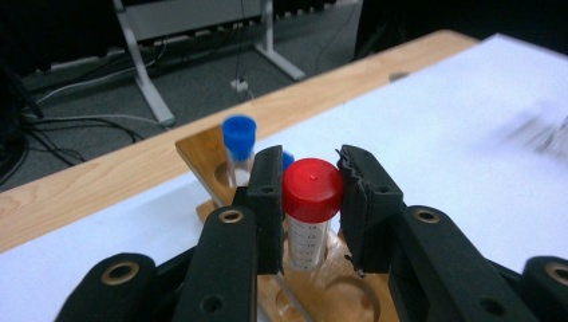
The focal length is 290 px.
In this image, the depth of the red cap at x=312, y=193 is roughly 88 millimeters.
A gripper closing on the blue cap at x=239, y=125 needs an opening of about 13 millimeters.
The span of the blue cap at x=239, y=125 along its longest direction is 20 millimeters.
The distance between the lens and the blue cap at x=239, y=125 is 129 millimeters.
